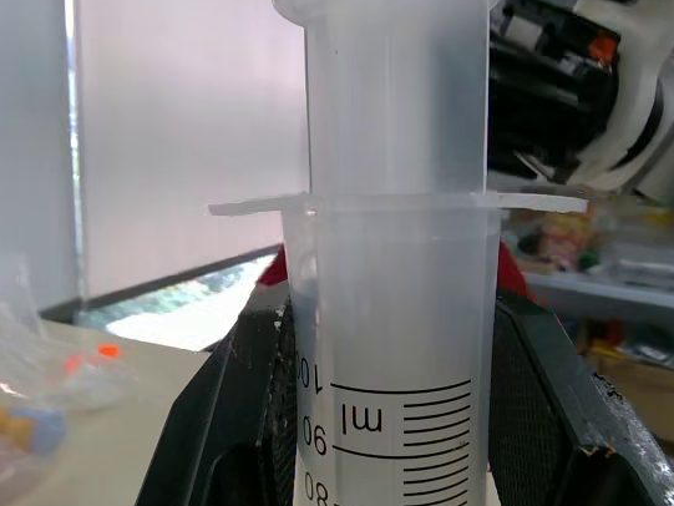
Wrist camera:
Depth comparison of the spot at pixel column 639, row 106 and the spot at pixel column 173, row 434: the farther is the spot at pixel column 639, row 106.
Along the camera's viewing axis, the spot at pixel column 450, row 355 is 79 millimeters out.
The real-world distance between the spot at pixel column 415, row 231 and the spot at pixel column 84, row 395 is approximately 464 millimeters.
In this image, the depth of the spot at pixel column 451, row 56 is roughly 78 millimeters.
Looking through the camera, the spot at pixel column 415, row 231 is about 76 millimeters away.
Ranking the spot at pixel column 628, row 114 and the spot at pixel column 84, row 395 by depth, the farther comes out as the spot at pixel column 84, row 395.
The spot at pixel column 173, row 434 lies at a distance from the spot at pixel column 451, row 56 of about 69 millimeters.
